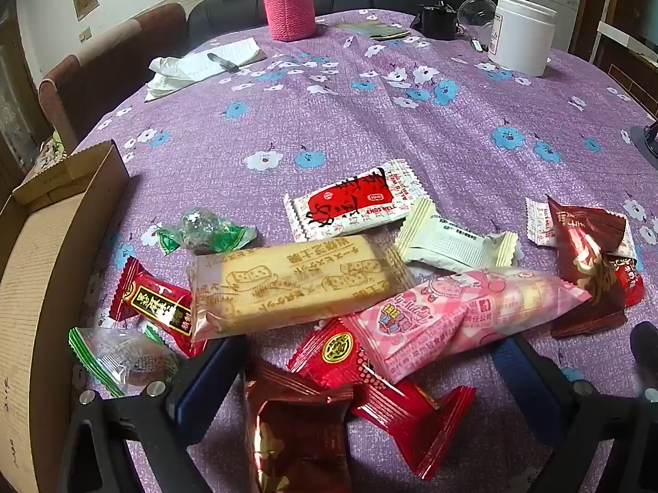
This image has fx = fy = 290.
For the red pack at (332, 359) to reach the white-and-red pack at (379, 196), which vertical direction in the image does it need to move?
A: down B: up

B

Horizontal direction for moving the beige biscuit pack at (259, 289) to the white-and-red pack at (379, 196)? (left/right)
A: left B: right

B

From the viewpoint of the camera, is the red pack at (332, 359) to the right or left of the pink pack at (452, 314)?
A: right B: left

B

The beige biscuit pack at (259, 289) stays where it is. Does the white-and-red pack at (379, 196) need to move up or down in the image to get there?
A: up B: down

B

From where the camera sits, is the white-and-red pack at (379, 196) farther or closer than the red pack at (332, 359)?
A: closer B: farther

B

